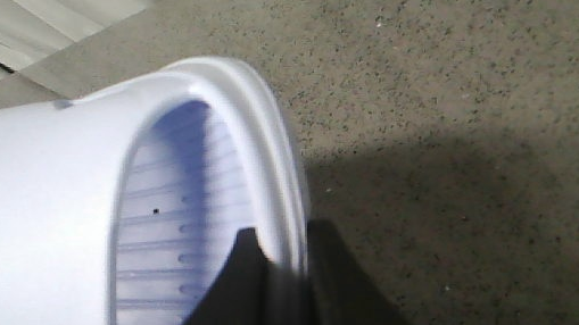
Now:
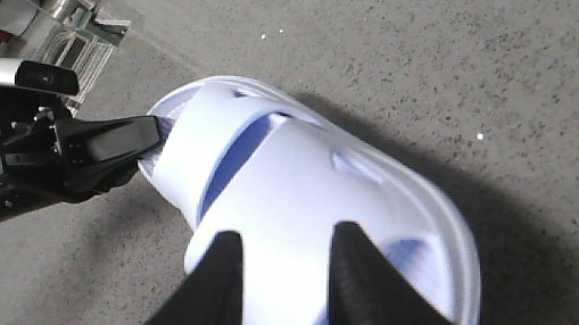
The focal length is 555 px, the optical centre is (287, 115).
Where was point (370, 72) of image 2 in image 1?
hidden
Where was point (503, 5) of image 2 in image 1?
[297, 69]
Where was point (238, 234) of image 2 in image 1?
moved
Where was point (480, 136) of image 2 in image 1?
hidden
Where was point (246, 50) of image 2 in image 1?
hidden
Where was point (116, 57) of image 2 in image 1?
out of view
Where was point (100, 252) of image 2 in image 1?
out of view
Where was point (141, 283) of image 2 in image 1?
out of view
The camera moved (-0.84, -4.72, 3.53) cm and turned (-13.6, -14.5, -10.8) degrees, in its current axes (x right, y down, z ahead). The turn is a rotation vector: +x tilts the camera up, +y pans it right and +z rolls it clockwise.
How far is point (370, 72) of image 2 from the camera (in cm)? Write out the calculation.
Same point in image 1: hidden, so can't triangulate
Estimated depth ≈ 38.7 cm
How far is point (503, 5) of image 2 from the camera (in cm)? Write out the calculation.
Same point in image 1: (297, 69)
Lens distortion: small
Without the rotation = (297, 69) rotated by (13.6, 14.5, 10.8) degrees = (468, -57)
Parallax in y = -57 - 5 = -62 px
Pixels from centre = -57 - 115 = -172 px
Depth = (focal length * move down - pixels from centre * move ahead) / parallax = (555 * (-4.72) - (-172) * 3.53) / (-62) = (-2619.6 - (-607.16)) / (-62) = -2012.44 / (-62) = 32.5 cm
